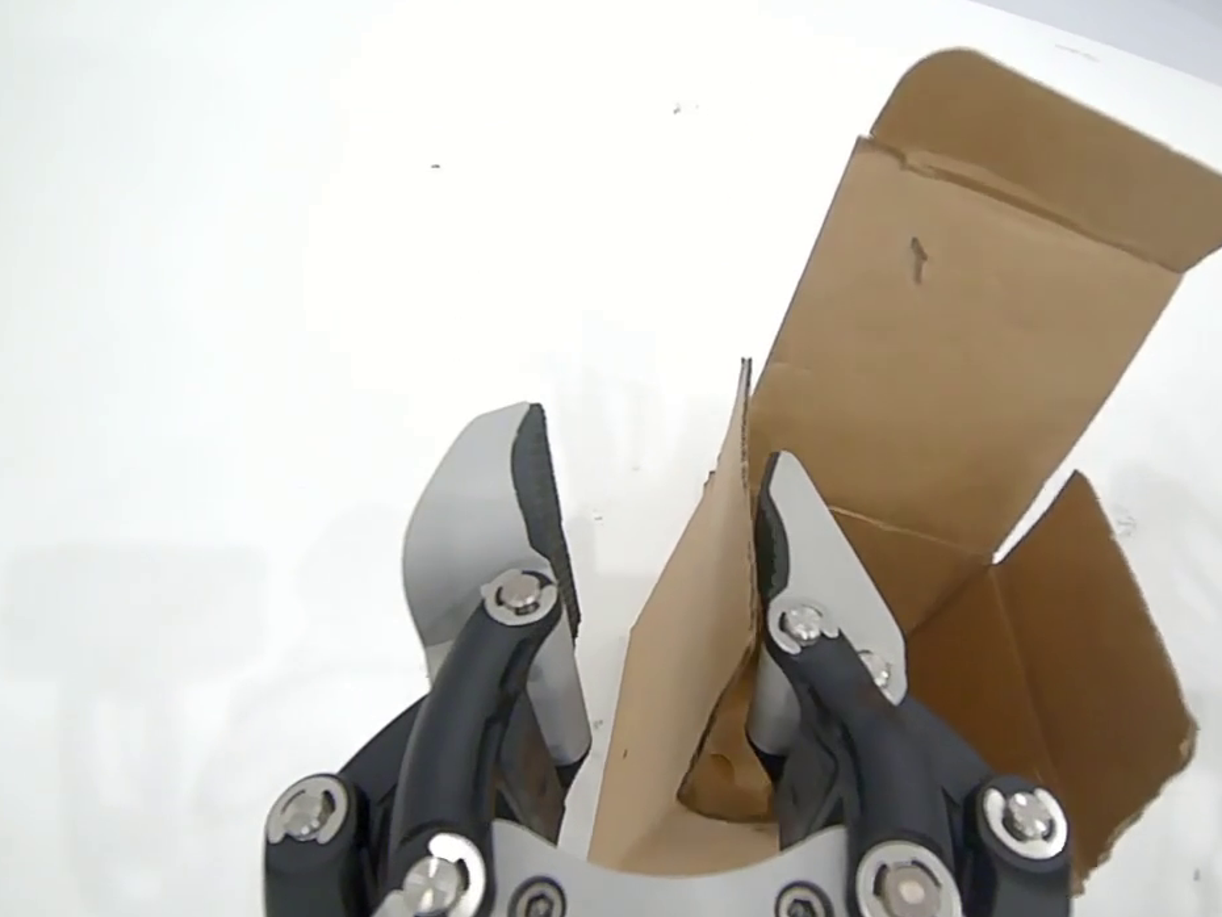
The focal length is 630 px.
How much is the width of the shorter panel? The span of the shorter panel from edge to edge is 29 mm.
If I'm looking through this camera, how far away is the shorter panel? From where the picture was taken, the shorter panel is about 121 mm away.
What is the real-world size of the shorter panel at its longest? From one end to the other, the shorter panel is roughly 66 mm.
